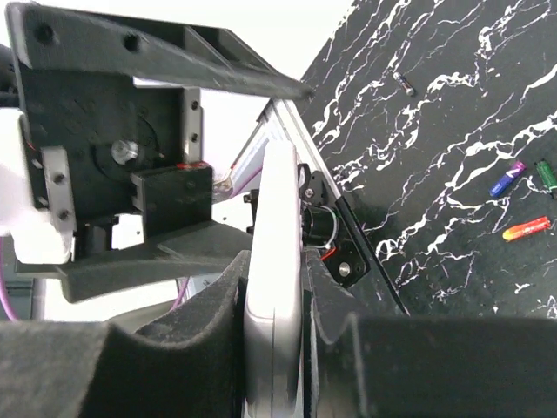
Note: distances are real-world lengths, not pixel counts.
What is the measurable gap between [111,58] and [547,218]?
393mm

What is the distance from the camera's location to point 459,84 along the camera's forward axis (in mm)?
449

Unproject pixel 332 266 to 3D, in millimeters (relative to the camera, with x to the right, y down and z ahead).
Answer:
(84, 87, 574)

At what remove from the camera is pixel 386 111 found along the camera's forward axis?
0.535m

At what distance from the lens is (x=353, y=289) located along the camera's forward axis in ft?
1.777

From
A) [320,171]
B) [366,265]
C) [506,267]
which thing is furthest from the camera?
[320,171]

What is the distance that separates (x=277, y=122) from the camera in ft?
2.480

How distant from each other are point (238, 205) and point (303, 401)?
0.403 meters

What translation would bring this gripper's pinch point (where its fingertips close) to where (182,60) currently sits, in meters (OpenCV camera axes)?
(-0.042, -0.084, 0.019)

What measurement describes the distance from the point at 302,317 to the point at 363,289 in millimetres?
441

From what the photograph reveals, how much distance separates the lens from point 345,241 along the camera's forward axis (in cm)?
56.1

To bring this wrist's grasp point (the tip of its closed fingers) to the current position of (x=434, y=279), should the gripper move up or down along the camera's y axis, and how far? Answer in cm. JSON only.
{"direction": "down", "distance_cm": 6.5}

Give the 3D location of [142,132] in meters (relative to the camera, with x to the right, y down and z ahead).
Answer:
(-0.078, -0.044, 0.220)

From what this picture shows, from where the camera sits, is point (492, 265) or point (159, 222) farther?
point (492, 265)

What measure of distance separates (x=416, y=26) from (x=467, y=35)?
0.085 meters

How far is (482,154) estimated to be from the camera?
0.416 m

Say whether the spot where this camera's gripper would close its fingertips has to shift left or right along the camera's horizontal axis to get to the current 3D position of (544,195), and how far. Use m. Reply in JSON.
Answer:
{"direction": "right", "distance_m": 0.266}

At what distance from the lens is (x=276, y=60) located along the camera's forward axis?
0.695m

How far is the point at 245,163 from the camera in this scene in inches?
32.67

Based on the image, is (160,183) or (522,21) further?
(522,21)

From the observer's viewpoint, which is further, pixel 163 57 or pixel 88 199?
pixel 88 199

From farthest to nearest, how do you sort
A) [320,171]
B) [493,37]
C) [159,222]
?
[320,171] → [493,37] → [159,222]

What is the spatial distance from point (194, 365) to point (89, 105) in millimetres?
165

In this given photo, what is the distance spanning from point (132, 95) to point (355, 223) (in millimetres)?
410

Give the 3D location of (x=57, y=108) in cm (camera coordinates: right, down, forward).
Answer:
(-10.1, -4.6, 17.8)

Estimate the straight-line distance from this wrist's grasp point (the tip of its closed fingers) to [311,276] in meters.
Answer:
0.039

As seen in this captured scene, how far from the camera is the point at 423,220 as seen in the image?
46.5cm
